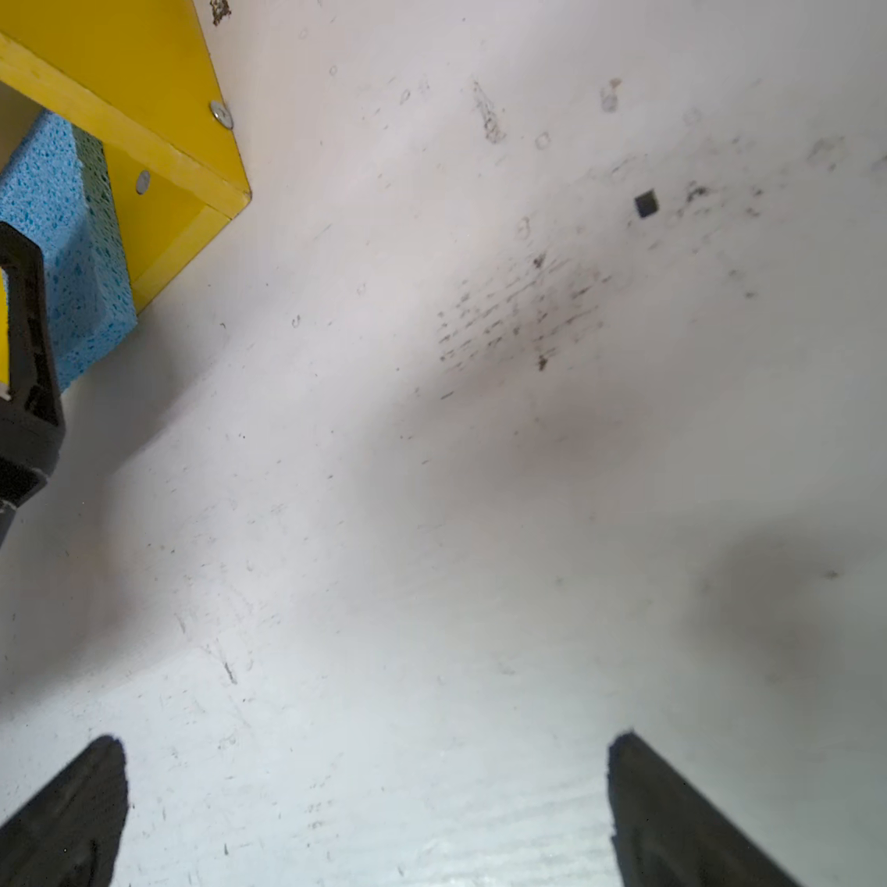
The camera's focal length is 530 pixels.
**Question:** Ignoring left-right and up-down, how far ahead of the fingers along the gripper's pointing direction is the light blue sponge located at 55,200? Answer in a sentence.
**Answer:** Along where the gripper points, the separation between its tips and the light blue sponge located at 55,200 is 8 inches.

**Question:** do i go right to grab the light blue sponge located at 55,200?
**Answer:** no

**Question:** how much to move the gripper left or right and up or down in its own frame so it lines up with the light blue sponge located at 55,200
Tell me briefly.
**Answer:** The gripper should go 5 inches left and 3 inches up.

